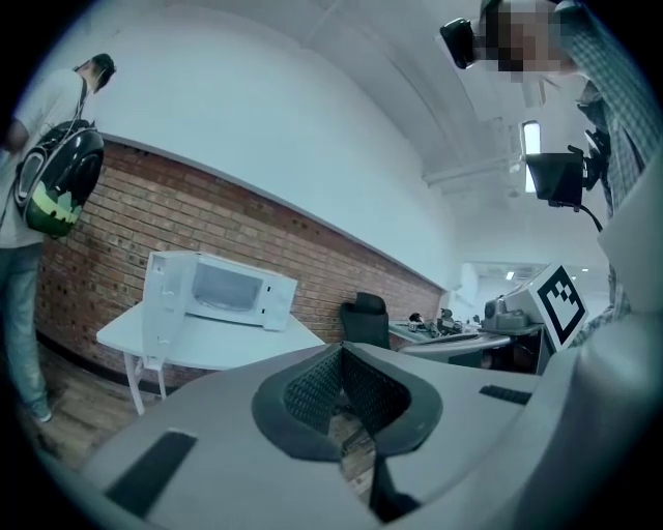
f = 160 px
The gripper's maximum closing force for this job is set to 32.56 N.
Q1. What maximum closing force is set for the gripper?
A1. 32.56 N

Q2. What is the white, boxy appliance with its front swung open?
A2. It is a microwave.

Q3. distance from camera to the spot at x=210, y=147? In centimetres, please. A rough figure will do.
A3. Approximately 60 centimetres.

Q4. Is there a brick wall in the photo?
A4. Yes, a brick wall runs along the room.

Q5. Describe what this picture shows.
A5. A fisheye view over a gripper shows a room with a brick wall, an open white microwave on a white table, a person wearing a backpack on the left, and another person with equipment on the right.

